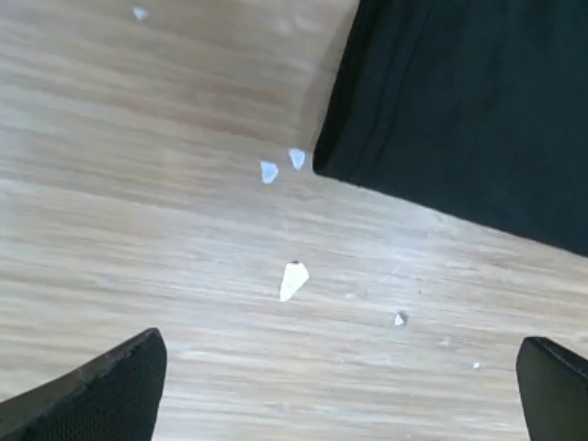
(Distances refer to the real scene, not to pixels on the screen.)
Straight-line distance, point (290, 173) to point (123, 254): 6.2 centimetres.
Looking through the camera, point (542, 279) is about 23.4 centimetres away.
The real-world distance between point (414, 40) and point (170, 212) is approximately 9.5 centimetres.
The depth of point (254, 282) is 21.6 centimetres.
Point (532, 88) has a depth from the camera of 20.1 centimetres.
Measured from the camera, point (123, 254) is 20.6 centimetres away.
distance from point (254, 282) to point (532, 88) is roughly 11.7 centimetres
